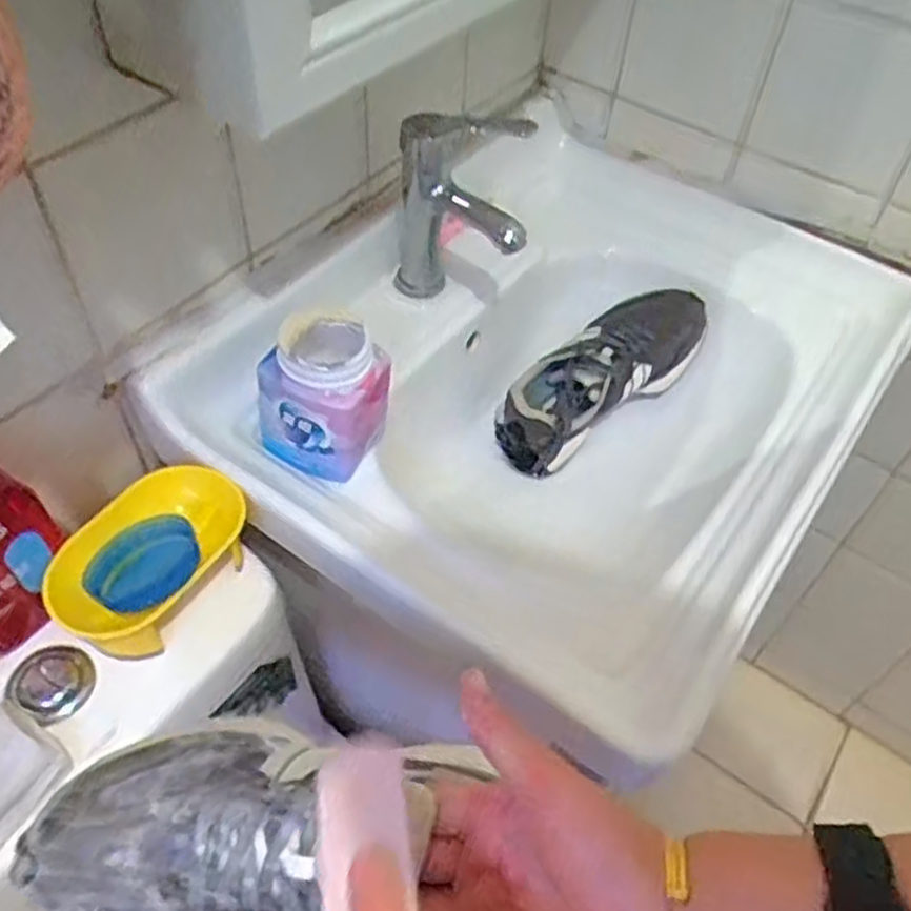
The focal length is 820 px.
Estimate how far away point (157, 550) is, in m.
0.564
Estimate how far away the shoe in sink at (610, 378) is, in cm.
85.2
